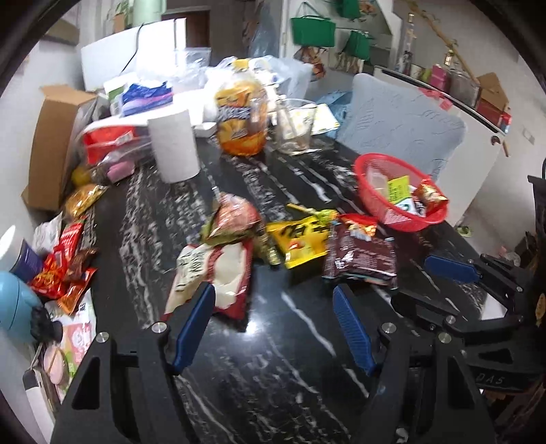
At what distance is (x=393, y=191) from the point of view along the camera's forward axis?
32.0 cm

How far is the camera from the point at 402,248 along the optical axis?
268 mm

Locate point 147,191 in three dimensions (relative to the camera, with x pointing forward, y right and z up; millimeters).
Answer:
(326, -224, 71)

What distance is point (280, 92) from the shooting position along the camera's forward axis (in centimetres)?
63.6

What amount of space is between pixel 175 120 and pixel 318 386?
38.4 centimetres

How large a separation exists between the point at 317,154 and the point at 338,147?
3.38 inches

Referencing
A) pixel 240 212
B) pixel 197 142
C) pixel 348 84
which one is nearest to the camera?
pixel 240 212

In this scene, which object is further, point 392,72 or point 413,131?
point 392,72

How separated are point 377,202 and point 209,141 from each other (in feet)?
1.299

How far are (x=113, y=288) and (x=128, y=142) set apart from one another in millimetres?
328

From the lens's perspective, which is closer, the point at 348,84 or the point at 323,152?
the point at 323,152

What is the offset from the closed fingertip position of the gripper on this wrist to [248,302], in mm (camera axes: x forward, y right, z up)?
(80, -25, -40)

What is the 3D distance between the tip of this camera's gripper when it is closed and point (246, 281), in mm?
64

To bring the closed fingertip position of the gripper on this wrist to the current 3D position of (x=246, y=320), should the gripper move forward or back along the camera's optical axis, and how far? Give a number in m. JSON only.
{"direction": "forward", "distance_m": 0.066}

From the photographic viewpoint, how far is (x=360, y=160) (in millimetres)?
311

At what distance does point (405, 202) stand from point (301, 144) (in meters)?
0.237

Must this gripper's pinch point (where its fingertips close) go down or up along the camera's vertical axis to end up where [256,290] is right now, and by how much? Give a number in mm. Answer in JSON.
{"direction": "down", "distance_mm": 30}

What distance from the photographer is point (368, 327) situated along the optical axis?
0.077 m

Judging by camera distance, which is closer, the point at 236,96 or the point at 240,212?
the point at 240,212

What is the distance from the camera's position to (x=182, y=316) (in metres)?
0.082

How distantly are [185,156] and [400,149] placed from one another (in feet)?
2.042

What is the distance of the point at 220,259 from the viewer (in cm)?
19.7

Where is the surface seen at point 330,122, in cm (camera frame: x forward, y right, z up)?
(48.8, 15.4, 28.9)

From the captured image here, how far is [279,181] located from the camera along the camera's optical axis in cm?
35.4

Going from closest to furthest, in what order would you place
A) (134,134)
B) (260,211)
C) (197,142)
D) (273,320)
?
(273,320), (260,211), (134,134), (197,142)

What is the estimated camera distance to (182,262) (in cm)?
19.1

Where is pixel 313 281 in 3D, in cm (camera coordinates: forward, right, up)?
(23.0, 4.7, -5.8)
